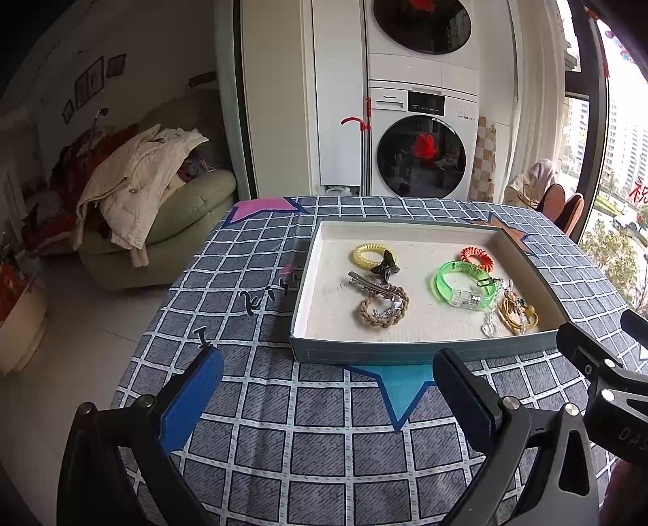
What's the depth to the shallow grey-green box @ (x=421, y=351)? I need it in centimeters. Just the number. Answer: 18.2
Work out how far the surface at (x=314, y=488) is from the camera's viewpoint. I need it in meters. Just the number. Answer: 0.123
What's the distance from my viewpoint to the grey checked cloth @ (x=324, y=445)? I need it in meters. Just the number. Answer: 0.149
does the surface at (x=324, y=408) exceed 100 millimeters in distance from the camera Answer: Yes
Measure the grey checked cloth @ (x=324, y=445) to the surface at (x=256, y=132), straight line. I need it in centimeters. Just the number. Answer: 110.2
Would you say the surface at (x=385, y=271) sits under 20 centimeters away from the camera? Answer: No
